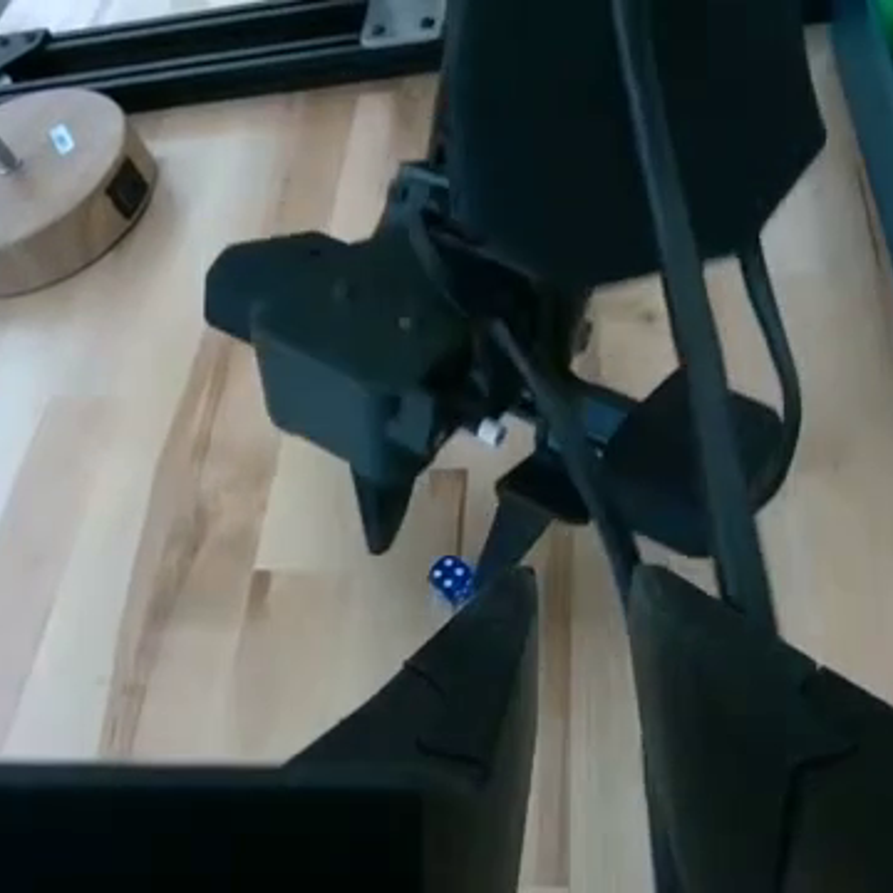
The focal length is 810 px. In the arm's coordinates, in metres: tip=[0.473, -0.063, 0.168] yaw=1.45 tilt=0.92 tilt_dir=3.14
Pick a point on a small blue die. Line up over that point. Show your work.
Small blue die: at (450, 571)
Going straight down, the gripper lands at: (637, 807)
Error right in the picture ≈ -0.063 m
Error up in the picture ≈ 0.083 m
Picture right, in the arm's axes = (cos(yaw), sin(yaw)) = (cos(1.45), sin(1.45)) = (0.121, 0.993)
Picture up, in the arm's axes = (-sin(yaw), cos(yaw)) = (-0.993, 0.121)
Move = error right * picture right + error up * picture up = -0.063 * (0.121, 0.993) + 0.083 * (-0.993, 0.121) = (-0.090, -0.053) m
Goal = tip + move = (0.473, -0.063) + (-0.090, -0.053) = (0.383, -0.116) m
Distance to move = sqrt((-0.090)^2 + (-0.053)^2) = 0.104 m
Lined up before moving (within 0.02 m)? 0.104 >= 0.02, so no
